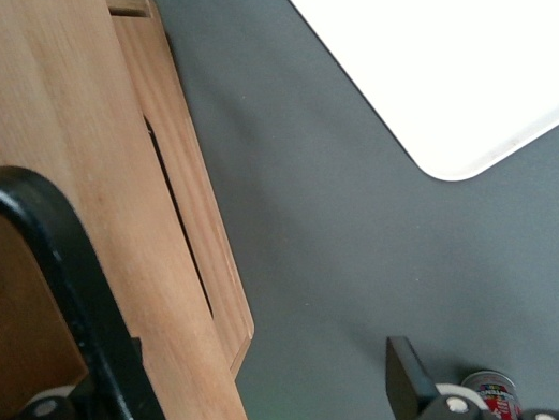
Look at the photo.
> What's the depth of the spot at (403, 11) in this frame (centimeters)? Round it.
It's about 30 cm away.
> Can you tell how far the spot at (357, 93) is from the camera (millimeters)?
The depth is 337 mm.
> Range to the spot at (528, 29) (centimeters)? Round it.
Looks like 29 cm.
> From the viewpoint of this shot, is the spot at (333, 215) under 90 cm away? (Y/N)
Y
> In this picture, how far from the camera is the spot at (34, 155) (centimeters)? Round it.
About 15 cm.
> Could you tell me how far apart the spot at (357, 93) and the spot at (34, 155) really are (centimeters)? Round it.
Approximately 25 cm.
